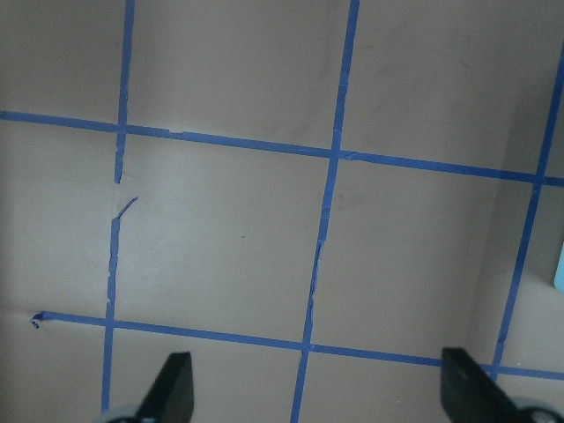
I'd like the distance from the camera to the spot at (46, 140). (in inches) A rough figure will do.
Roughly 19 inches.
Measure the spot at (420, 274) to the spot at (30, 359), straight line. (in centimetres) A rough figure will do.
Estimated: 50 centimetres.
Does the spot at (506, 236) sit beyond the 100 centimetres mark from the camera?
no
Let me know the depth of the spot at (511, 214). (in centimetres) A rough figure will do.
About 48 centimetres from the camera.
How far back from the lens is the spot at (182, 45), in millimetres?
It's about 454 millimetres away.
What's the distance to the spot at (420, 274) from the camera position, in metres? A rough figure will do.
0.49 metres or so.
